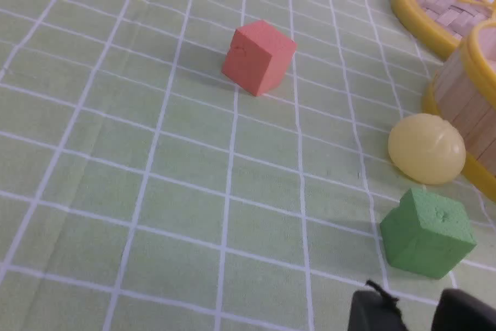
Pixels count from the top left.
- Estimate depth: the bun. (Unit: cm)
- about 33.5 cm
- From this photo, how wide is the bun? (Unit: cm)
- about 5.5 cm
